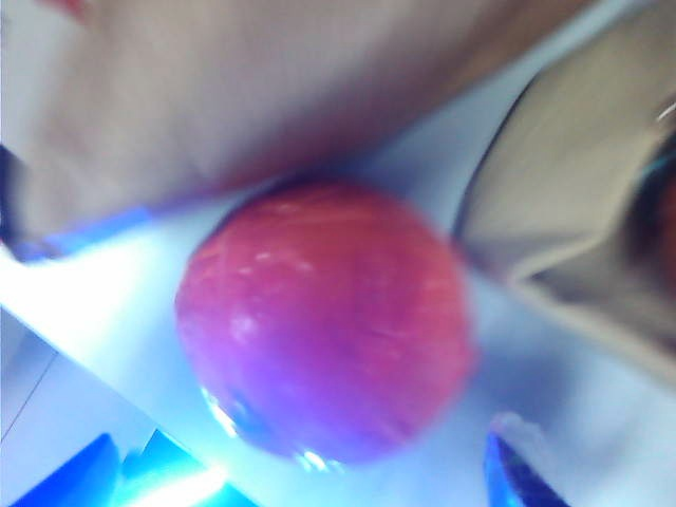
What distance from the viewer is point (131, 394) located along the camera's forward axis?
7.28 inches

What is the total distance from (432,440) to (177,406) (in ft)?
0.305

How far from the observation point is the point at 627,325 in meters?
0.149

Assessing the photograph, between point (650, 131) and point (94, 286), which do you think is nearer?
point (650, 131)

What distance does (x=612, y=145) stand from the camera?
140 mm

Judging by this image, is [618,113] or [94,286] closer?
[618,113]

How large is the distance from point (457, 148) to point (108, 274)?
0.145m

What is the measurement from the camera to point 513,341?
6.24 inches

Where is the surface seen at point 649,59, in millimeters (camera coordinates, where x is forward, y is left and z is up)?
(139, -88, 56)

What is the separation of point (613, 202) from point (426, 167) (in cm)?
6.1

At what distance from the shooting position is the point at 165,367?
183 millimetres

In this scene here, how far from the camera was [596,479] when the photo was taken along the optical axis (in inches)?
5.80

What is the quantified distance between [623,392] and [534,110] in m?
0.094

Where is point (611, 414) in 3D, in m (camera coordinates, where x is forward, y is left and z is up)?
(0.149, -0.083, -0.050)

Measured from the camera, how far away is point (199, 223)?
7.41 inches

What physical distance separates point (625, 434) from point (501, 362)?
41 mm

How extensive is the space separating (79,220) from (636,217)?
0.633 feet

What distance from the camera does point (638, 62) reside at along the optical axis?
0.141 meters

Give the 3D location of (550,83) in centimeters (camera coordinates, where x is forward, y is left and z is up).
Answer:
(16.1, -6.9, 5.6)

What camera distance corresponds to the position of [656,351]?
146 mm
